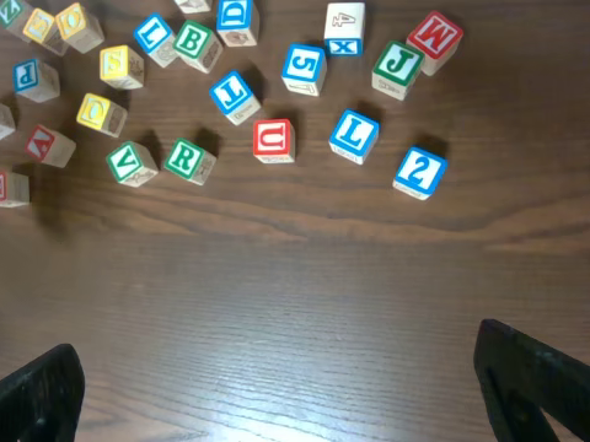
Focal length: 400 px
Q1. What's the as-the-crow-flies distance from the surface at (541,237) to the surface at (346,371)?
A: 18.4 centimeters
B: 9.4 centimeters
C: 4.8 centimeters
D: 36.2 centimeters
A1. A: 18.4 centimeters

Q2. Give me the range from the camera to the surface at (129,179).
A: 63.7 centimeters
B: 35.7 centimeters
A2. B: 35.7 centimeters

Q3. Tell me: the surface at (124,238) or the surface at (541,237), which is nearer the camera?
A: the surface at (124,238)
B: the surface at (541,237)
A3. B: the surface at (541,237)

